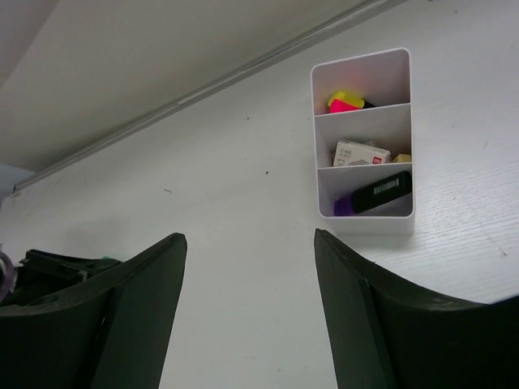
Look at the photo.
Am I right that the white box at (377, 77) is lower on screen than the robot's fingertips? No.
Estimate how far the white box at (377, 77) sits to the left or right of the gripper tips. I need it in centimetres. I'd say 12.7 cm right.
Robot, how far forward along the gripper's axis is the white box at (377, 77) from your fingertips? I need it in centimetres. About 22.6 cm.
